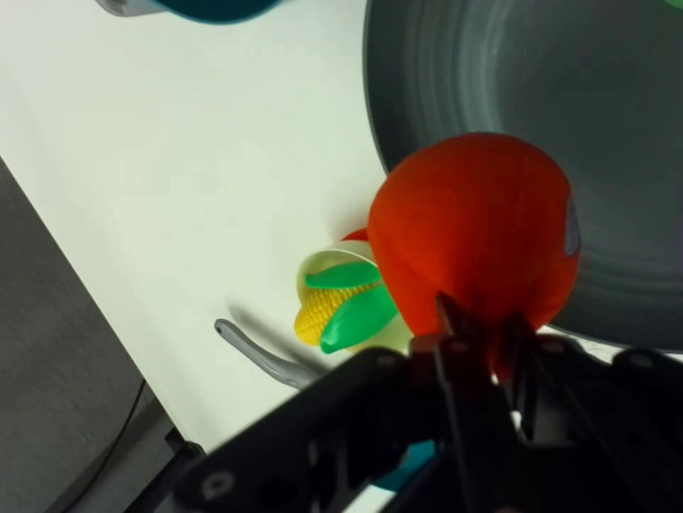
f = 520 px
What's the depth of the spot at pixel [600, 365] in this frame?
12.2cm
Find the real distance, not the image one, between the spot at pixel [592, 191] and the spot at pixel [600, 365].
14.6cm
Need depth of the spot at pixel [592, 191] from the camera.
24.3cm
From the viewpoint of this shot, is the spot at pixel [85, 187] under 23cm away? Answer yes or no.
No
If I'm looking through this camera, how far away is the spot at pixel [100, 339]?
104.9cm
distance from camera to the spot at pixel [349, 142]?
30.2cm
